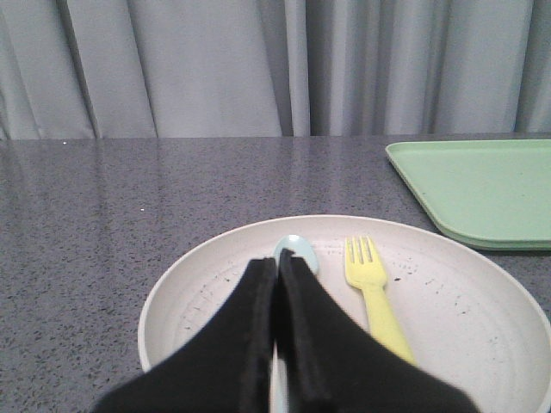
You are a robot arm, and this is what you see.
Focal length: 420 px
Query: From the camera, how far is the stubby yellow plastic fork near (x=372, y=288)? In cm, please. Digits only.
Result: 26.1
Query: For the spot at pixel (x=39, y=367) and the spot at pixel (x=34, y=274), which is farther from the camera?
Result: spot at pixel (x=34, y=274)
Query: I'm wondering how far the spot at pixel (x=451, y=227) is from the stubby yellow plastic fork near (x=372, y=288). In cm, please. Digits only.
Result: 10.5
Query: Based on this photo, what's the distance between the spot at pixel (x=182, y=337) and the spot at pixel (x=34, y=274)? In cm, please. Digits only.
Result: 14.6
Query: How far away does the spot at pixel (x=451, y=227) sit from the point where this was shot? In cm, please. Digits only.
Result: 32.6
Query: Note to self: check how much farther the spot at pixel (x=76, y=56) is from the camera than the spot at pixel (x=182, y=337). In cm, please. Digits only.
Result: 40.4
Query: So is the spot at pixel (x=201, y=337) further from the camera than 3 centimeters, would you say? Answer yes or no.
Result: yes
